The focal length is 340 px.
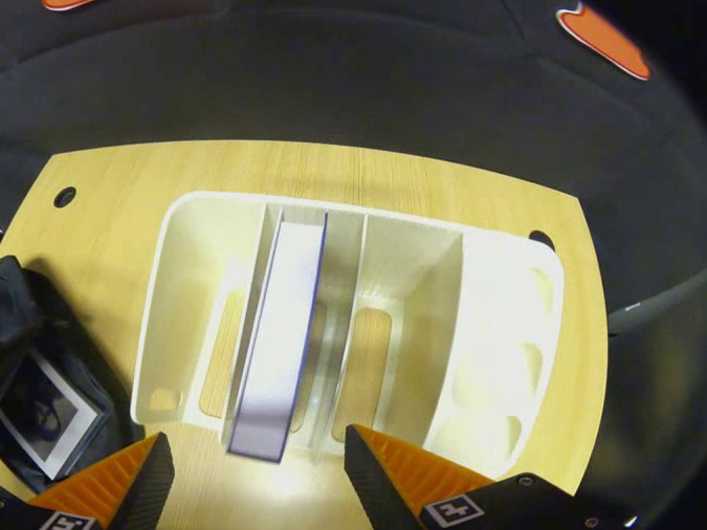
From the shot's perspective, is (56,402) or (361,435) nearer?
(361,435)

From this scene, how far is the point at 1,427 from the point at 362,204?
65.4 centimetres

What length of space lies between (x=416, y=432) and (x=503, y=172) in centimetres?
47.8

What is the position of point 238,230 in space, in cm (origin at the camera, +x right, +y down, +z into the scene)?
(-10.8, -3.8, 30.8)

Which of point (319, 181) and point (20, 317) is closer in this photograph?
point (20, 317)

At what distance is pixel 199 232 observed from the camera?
0.981 feet

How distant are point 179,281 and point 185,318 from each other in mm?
54

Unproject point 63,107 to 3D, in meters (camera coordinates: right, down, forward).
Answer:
(-0.427, -0.321, 0.336)

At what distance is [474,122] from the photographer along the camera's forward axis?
1.329 feet

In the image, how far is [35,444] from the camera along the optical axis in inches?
8.61

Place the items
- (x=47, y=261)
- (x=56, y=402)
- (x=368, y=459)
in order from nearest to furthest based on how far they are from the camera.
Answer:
(x=368, y=459)
(x=56, y=402)
(x=47, y=261)

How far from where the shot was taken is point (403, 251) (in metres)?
0.307

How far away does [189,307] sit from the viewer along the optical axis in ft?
1.097

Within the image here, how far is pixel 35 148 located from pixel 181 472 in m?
0.753

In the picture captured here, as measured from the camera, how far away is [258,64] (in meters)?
0.325

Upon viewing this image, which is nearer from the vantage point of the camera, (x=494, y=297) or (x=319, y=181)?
(x=494, y=297)

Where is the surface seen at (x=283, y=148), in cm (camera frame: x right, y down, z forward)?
(-10.1, -21.8, 51.3)

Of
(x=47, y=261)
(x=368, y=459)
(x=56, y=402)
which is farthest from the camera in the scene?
(x=47, y=261)

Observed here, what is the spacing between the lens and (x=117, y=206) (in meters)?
0.436

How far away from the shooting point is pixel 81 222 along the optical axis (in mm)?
417

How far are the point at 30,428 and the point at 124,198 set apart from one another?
0.433m

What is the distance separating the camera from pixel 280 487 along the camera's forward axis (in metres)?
0.305

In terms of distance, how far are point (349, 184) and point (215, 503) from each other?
1.720 feet
